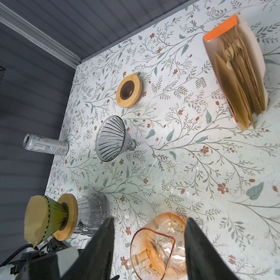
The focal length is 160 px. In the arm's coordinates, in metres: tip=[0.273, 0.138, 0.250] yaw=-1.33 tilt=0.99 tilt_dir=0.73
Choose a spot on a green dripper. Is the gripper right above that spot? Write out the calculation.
Green dripper: at (52, 216)
Going straight down, the gripper lands at: (227, 208)
Offset right in the image ≈ -0.324 m
Offset up in the image ≈ -0.014 m
Image right, in the arm's axes = (cos(yaw), sin(yaw)) = (cos(-1.33), sin(-1.33)) = (0.238, -0.971)
Image up, in the arm's axes = (-sin(yaw), cos(yaw)) = (0.971, 0.238)
Move = offset right · image right + offset up · image up = -0.324 · (0.238, -0.971) + (-0.014) · (0.971, 0.238) = (-0.091, 0.311) m
Target = tip + move = (0.273, 0.138) + (-0.091, 0.311) = (0.182, 0.449) m
Length of the move = √((-0.091)² + 0.311²) = 0.324 m
Lined up (within 0.02 m)? 0.324 ≥ 0.02, so no
